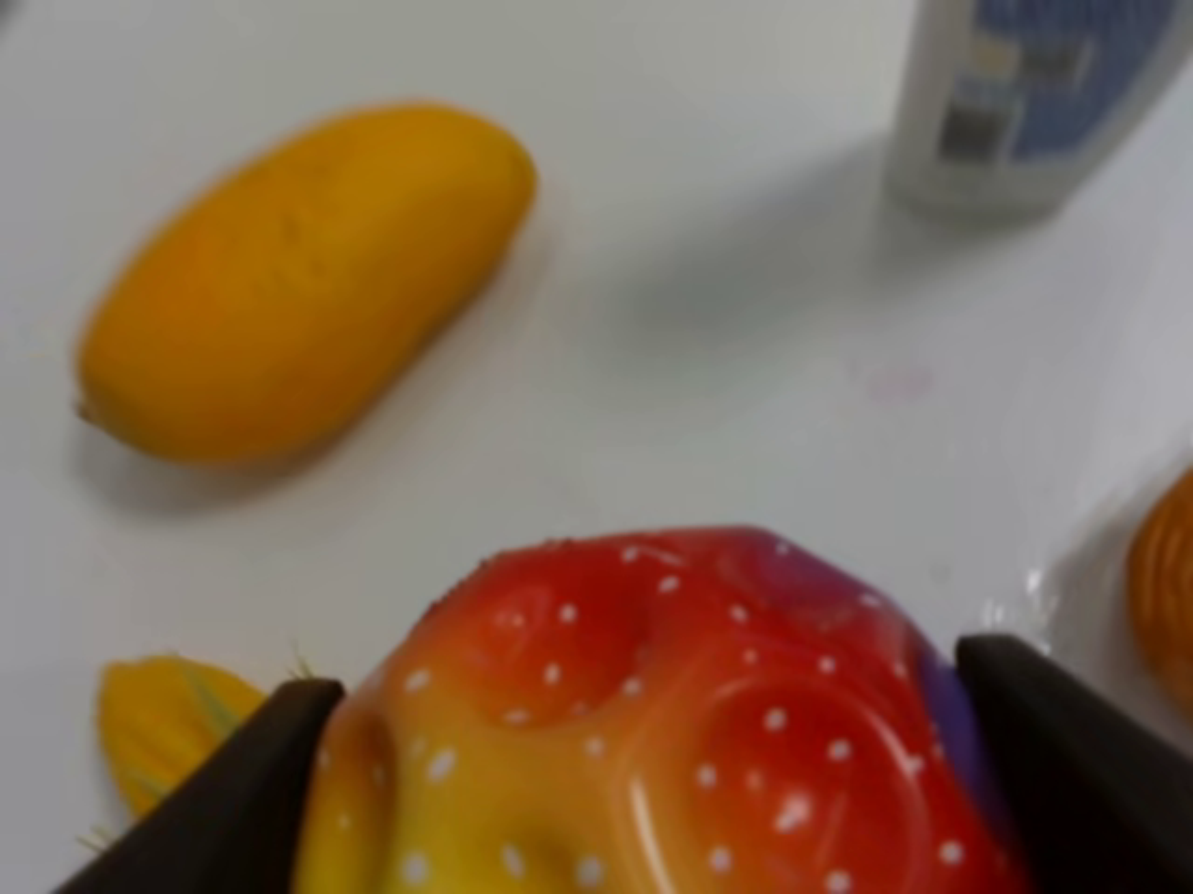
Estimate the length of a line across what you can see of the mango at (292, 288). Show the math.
Real size ≈ 10.8 cm
Opposite edges: (136, 445), (468, 113)
Size in pixels = √((468 − 136)² + (445 − 113)²) = 470 px
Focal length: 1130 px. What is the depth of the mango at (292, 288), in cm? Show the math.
Depth = focal length × real size / size in pixels = 1130 × 10.8 / 470 = 26.0 cm
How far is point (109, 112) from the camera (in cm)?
35.0
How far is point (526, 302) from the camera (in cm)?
29.8
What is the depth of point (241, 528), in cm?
28.6
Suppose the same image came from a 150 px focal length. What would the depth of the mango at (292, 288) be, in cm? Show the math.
Depth = focal length × real size / size in pixels = 150 × 10.8 / 470 = 3.4 cm
